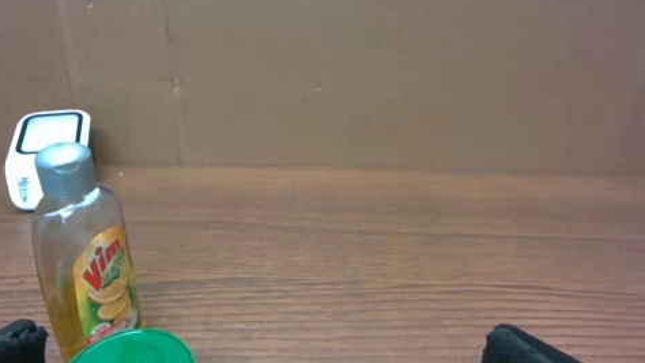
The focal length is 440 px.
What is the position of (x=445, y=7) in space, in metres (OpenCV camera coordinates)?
(0.146, -0.209, 0.548)

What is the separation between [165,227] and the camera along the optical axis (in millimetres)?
473

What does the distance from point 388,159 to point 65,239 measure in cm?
46.6

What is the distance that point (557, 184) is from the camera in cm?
62.1

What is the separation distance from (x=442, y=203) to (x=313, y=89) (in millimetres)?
219

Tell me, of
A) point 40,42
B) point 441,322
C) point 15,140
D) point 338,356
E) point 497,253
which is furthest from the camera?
point 40,42

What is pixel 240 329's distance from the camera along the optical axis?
34.4cm

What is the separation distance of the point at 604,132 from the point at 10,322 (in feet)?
2.338

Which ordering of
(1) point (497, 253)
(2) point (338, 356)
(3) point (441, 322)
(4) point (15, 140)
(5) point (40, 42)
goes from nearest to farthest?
(2) point (338, 356)
(3) point (441, 322)
(1) point (497, 253)
(4) point (15, 140)
(5) point (40, 42)

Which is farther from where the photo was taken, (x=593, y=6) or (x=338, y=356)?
(x=593, y=6)

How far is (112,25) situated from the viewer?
0.543 m

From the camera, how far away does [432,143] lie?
62.6cm

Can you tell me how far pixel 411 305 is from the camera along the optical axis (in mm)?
385

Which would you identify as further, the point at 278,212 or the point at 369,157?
the point at 369,157

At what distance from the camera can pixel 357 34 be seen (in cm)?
55.8

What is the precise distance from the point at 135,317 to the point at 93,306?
0.046 metres

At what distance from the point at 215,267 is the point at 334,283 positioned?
0.371 feet

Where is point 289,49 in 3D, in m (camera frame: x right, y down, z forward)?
(-0.044, -0.169, 0.564)

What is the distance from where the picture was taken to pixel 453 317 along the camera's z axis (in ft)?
1.228

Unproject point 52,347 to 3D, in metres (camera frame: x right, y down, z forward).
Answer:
(-0.204, 0.126, 0.312)

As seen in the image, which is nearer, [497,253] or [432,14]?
[497,253]

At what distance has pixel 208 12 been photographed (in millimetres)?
542

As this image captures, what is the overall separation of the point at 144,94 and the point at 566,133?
571 millimetres
